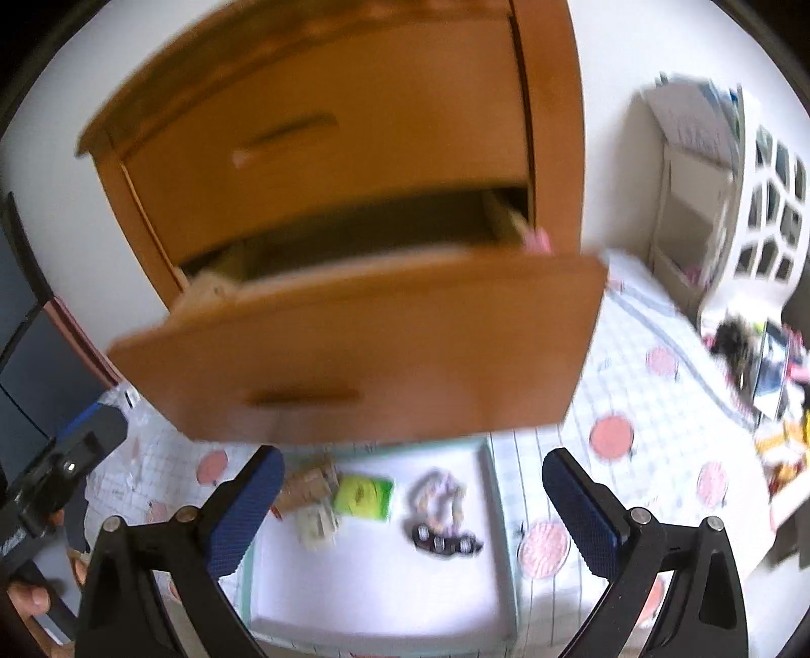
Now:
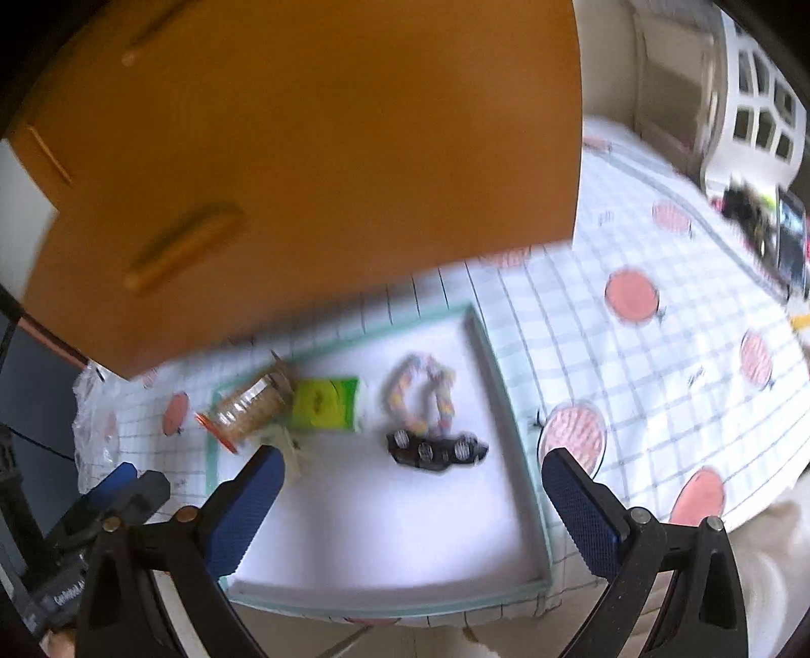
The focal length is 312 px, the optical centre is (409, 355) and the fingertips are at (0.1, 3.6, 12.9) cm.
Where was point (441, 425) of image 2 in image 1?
[453, 526]
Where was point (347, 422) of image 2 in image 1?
[381, 514]
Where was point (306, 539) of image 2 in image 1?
[330, 594]
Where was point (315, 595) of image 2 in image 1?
[329, 636]
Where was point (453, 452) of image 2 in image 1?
[459, 545]
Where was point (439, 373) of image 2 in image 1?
[455, 488]
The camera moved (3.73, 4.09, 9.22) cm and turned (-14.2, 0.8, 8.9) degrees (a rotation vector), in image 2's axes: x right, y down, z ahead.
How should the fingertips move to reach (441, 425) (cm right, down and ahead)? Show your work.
In image 1: (453, 526)
Lens distortion: too large to triangulate
Depth: about 24.8 cm
Right of the camera = (x - centre x) * depth / focal length = (441 - 409) * 24.8 / 312 = 2.5 cm
Down from the camera = (y - centre y) * depth / focal length = (425 - 355) * 24.8 / 312 = 5.6 cm
From the fingertips = (right, down, depth) - fingertips = (2.5, 5.6, 24.8) - (0.1, 3.6, 12.9) = (2.4, 2.0, 11.9) cm
Would the fingertips close on that exact spot? no
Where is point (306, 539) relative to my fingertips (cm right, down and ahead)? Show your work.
In image 1: (330, 594)
Lens distortion: too large to triangulate
Depth: about 23.3 cm
Right of the camera: about -9.3 cm
Down from the camera: about 16.5 cm
From the fingertips = (right, down, depth) - fingertips = (-9.3, 16.5, 23.3) - (0.1, 3.6, 12.9) = (-9.4, 12.9, 10.4) cm
Would the fingertips close on that exact spot? no
